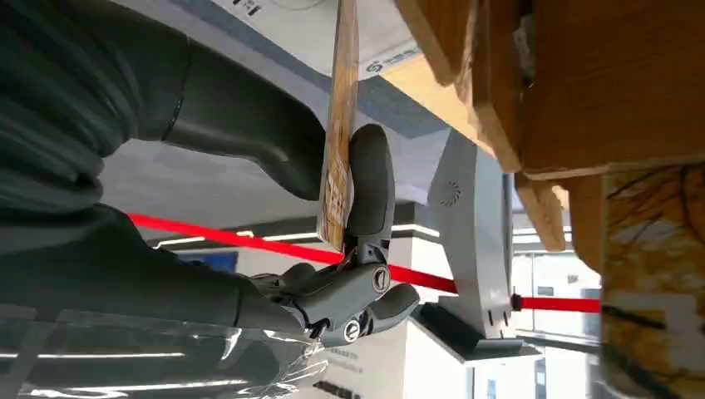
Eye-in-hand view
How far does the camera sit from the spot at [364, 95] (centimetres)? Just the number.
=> 158.8
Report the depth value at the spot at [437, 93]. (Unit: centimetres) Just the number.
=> 26.4
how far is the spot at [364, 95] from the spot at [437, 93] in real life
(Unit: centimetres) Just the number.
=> 138.2
